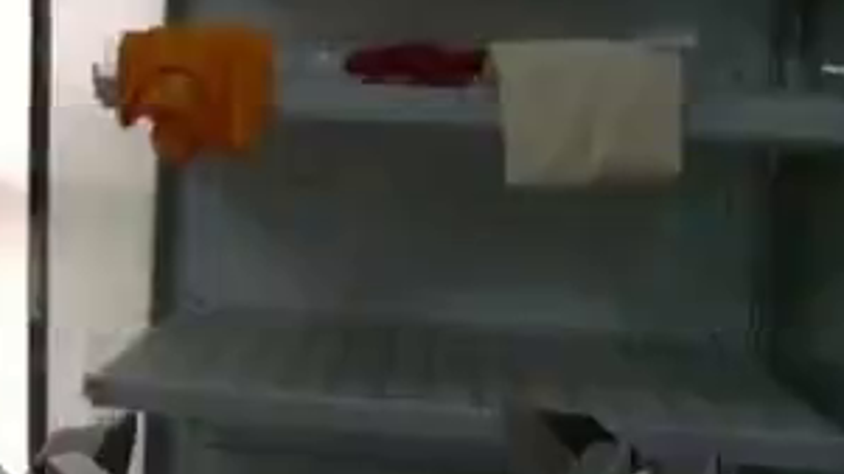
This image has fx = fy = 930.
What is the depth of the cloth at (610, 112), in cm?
99.8
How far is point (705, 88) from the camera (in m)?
1.327
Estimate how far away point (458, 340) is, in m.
1.358
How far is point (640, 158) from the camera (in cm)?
101.3
